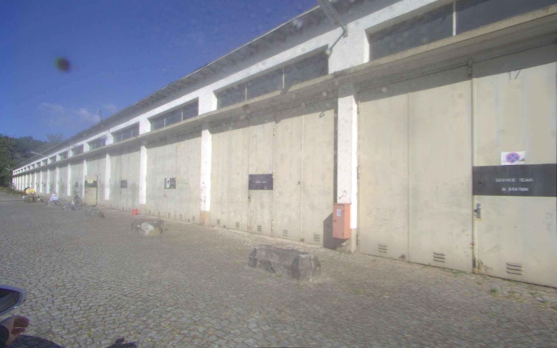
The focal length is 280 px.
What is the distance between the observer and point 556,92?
13.9 ft

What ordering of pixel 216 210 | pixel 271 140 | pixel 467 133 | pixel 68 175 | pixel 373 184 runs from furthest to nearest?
pixel 68 175 > pixel 216 210 > pixel 271 140 > pixel 373 184 > pixel 467 133

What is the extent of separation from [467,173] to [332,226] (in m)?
3.02

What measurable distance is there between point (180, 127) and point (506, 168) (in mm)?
10992

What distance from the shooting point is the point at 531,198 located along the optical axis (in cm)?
442

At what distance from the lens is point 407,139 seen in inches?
225

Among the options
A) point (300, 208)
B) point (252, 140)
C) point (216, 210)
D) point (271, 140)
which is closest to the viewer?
point (300, 208)

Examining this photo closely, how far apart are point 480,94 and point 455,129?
66 centimetres

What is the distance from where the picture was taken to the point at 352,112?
6446 mm

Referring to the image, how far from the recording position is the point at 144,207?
14.7 meters

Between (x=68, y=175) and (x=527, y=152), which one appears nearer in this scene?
(x=527, y=152)

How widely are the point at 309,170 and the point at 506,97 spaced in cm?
416

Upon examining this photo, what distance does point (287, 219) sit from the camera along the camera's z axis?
789 centimetres

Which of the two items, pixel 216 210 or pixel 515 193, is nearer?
pixel 515 193

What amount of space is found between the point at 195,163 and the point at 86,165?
1693 cm

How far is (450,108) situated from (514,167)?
4.60 ft

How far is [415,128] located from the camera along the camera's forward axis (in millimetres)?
5591

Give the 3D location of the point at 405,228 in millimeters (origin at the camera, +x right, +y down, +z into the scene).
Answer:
(2528, 936, 5680)

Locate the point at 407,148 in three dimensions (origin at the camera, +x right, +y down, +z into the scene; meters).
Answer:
(2.58, -0.60, 5.71)

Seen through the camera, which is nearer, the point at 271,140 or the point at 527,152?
the point at 527,152

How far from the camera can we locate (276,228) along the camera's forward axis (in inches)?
321

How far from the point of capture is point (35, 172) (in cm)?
4644

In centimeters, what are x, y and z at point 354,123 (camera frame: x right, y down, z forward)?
(171, -120, 644)
